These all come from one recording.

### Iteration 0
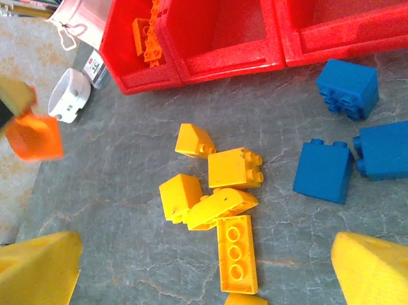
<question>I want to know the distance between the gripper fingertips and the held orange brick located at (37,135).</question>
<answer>16.2 centimetres</answer>

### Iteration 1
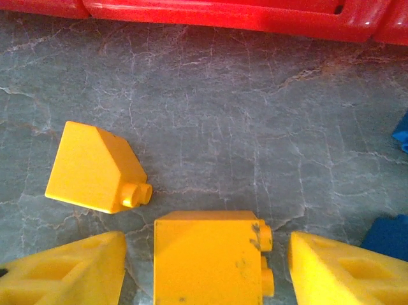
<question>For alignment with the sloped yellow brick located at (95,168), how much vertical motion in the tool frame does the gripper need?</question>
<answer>2.4 centimetres up</answer>
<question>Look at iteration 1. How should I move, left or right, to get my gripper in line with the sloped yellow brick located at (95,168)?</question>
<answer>Left</answer>
